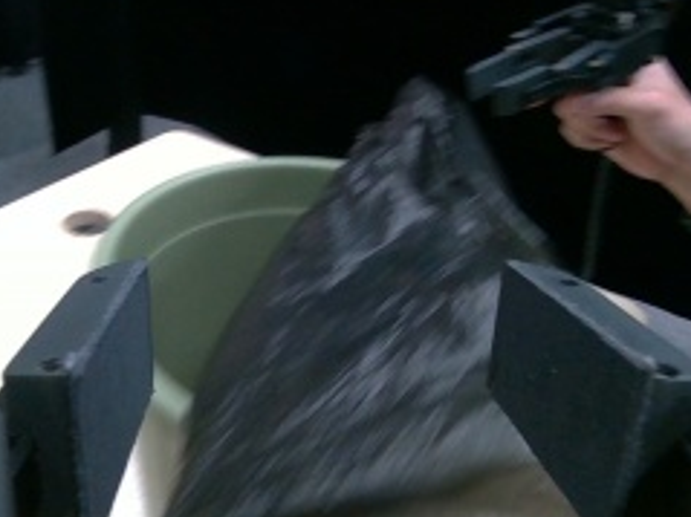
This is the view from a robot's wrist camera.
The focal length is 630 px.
<question>From this vantage point, how far off is the spot at (582, 483) in mm? A rough figure will do. Number only.</question>
<answer>82</answer>
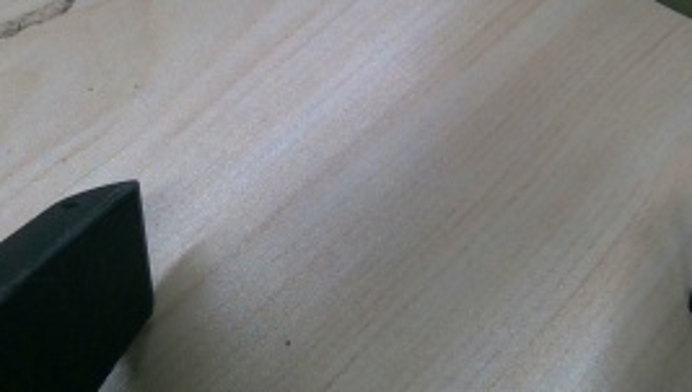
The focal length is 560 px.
<question>From this vantage point, how far off is the spot at (682, 315) in mm? A rough figure will do. Number only.</question>
<answer>94</answer>
